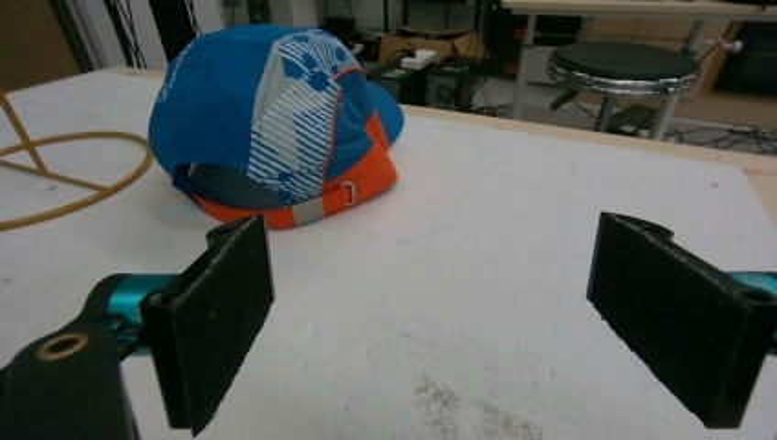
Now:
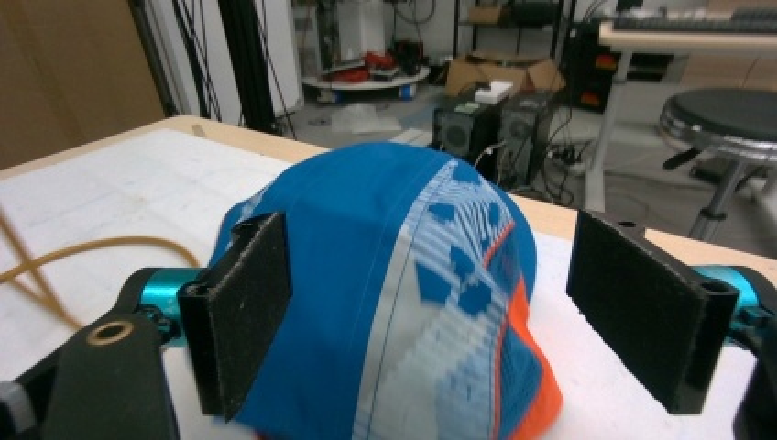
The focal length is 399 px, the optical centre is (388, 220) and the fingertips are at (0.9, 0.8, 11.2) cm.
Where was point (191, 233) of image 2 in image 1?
[139, 129]
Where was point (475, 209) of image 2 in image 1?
[324, 48]
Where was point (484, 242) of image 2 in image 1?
[333, 68]
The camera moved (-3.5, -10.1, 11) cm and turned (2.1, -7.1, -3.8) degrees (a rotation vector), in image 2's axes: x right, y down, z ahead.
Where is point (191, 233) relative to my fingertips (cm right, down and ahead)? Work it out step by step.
Same point in image 1: (139, 129)
Lens distortion: small
Without the rotation = (139, 129) rotated by (-2.1, 7.1, 3.8) degrees = (210, 136)
Parallax in y = 136 - 233 = -97 px
Pixels from centre = 136 - 220 = -84 px
Depth = (focal length * move down - pixels from centre * move ahead) / parallax = (399 * (-10.1) - (-84) * 11) / (-97) = (-4029.9 - (-924)) / (-97) = -3105.9 / (-97) = 32.0 cm
Right of the camera = (x - centre x) * depth / focal length = (191 - 388) * 32.0 / 399 = -15.8 cm
Down from the camera = (y - centre y) * depth / focal length = (233 - 220) * 32.0 / 399 = 1.0 cm
From the fingertips = (right, down, depth) - fingertips = (-15.8, 1.0, 32.0) - (0.9, 0.8, 11.2) = (-16.7, 0.2, 20.8) cm
Between the fingers? no
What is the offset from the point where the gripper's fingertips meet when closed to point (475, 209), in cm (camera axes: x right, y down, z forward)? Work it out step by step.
Same point in image 1: (324, 48)
Lens distortion: small
Without the rotation = (324, 48) rotated by (-2.1, 7.1, 3.8) degrees = (385, 65)
Parallax in y = 65 - 209 = -144 px
Pixels from centre = 65 - 220 = -155 px
Depth = (focal length * move down - pixels from centre * move ahead) / parallax = (399 * (-10.1) - (-155) * 11) / (-144) = (-4029.9 - (-1705)) / (-144) = -2324.9 / (-144) = 16.1 cm
Right of the camera = (x - centre x) * depth / focal length = (475 - 388) * 16.1 / 399 = 3.5 cm
Down from the camera = (y - centre y) * depth / focal length = (209 - 220) * 16.1 / 399 = -0.4 cm
From the fingertips = (right, down, depth) - fingertips = (3.5, -0.4, 16.1) - (0.9, 0.8, 11.2) = (2.6, -1.2, 4.9) cm
Between the fingers? no
